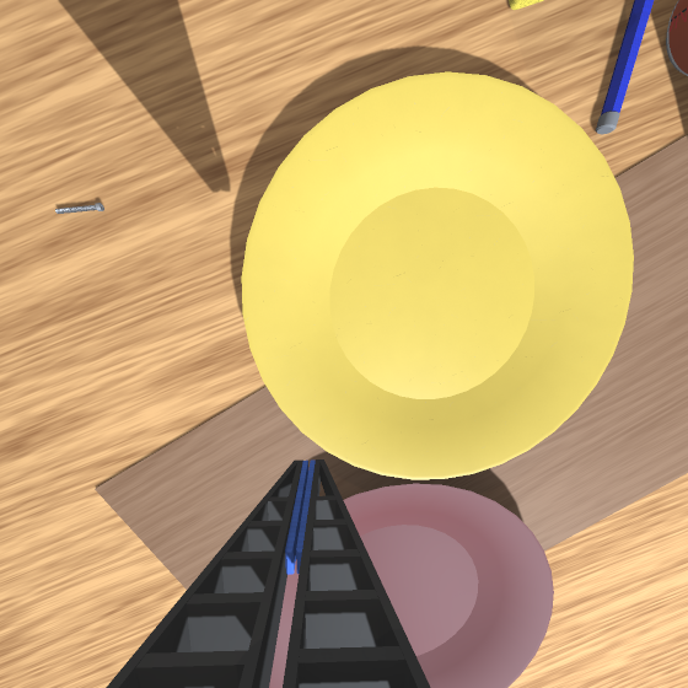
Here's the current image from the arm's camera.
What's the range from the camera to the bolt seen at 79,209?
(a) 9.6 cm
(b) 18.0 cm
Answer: b
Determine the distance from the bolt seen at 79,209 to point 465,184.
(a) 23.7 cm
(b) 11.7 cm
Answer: a
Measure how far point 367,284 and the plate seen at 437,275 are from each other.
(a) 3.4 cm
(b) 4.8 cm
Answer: b
